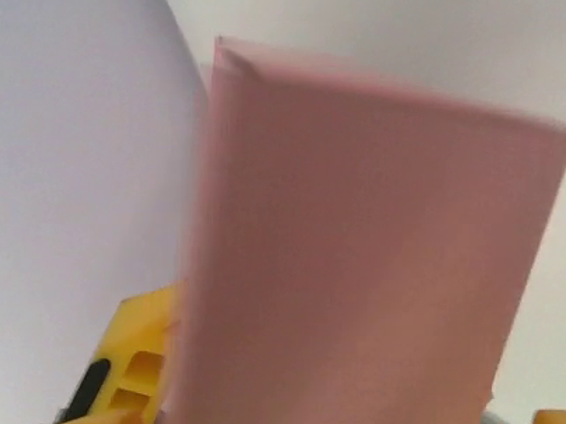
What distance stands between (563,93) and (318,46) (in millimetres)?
212

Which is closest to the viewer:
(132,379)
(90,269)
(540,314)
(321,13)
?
(132,379)

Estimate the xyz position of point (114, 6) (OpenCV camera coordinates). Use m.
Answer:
(-0.218, -0.268, 0.740)

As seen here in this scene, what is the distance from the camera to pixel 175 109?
2.543 feet

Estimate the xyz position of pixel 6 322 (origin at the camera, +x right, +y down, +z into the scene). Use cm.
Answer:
(-35.4, 14.3, 73.5)

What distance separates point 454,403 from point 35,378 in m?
0.774

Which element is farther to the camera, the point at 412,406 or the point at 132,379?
the point at 132,379

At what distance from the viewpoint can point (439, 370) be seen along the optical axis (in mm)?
79

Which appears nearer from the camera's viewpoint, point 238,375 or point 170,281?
point 238,375

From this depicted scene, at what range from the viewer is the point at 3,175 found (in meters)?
0.724

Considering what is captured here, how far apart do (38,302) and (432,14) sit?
0.662m

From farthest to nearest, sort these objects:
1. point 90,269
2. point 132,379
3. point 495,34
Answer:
1. point 90,269
2. point 495,34
3. point 132,379

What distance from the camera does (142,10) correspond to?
2.462 feet

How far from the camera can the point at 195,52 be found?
727 millimetres

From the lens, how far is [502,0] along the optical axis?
21.3 centimetres

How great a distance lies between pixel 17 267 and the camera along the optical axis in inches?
28.99

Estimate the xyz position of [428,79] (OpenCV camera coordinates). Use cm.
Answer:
(7.7, -7.0, 28.5)

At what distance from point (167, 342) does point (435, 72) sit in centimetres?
18.7

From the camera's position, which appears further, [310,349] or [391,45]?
[391,45]

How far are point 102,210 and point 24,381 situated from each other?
9.57 inches

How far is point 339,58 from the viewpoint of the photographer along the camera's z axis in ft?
1.199

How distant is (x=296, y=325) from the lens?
0.072 metres
